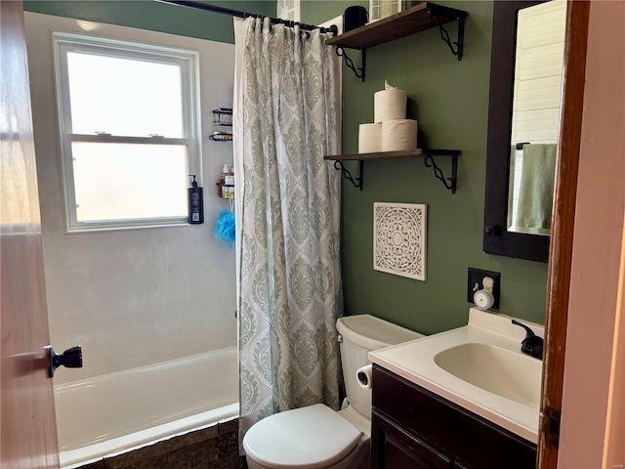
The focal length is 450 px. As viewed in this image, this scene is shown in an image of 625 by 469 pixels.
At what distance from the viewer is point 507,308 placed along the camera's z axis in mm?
1571

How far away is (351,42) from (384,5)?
0.26 meters

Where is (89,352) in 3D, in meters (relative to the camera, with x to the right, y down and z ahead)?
(-1.31, 0.69, 2.62)

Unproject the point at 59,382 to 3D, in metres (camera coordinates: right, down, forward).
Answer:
(-1.44, 0.84, 2.54)

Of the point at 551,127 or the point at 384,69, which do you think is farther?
the point at 384,69

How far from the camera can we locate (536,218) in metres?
1.44

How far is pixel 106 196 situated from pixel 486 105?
216 centimetres

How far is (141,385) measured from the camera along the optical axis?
2742 millimetres

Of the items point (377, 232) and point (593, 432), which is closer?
point (593, 432)

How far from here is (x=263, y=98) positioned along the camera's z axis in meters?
1.99

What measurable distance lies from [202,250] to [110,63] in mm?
1230

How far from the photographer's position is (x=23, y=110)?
2.42 ft

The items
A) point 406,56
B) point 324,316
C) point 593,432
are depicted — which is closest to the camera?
point 593,432

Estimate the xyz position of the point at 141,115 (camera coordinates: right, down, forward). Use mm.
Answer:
(-1053, -729, 2746)

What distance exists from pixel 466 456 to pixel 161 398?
216 cm

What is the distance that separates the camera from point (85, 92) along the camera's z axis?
8.34 feet

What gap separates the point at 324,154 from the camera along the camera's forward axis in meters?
2.18

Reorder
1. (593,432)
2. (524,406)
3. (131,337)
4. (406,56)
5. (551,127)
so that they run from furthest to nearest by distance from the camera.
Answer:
(131,337) → (406,56) → (551,127) → (524,406) → (593,432)

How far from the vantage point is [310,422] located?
1.84 meters

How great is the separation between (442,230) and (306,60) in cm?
103

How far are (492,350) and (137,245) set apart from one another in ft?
6.82

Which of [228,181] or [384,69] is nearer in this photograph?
[384,69]

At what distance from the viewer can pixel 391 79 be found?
1982mm
